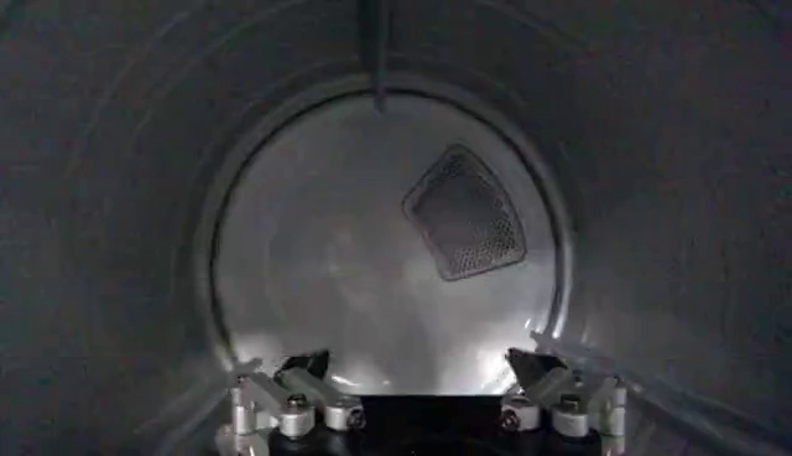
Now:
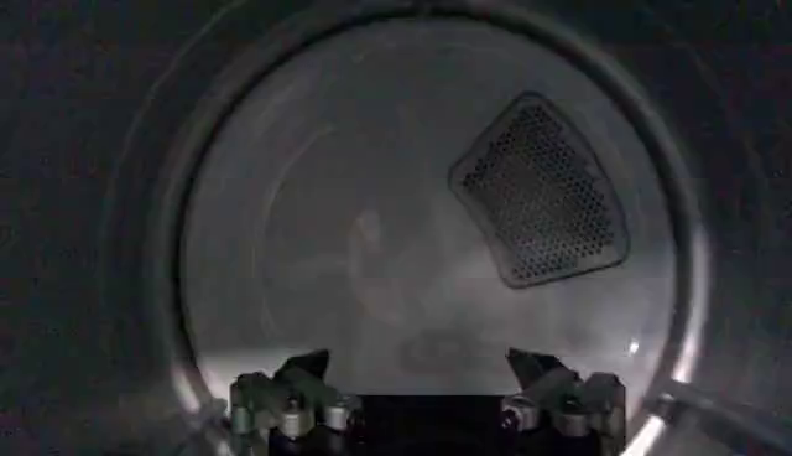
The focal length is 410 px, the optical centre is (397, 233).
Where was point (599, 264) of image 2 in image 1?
[505, 262]
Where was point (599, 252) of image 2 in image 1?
[506, 253]
